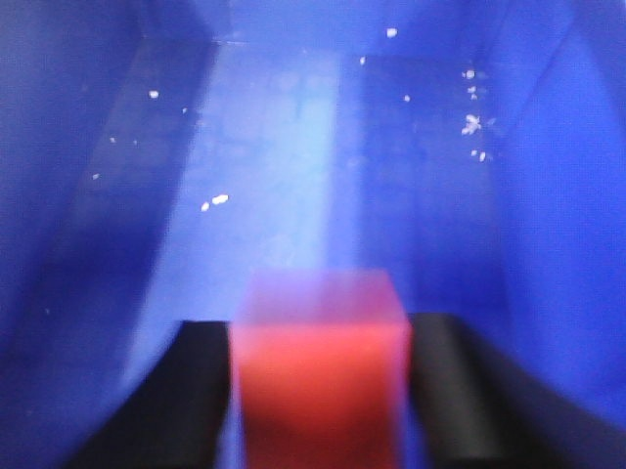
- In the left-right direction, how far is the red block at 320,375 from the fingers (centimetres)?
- right 0.1 cm
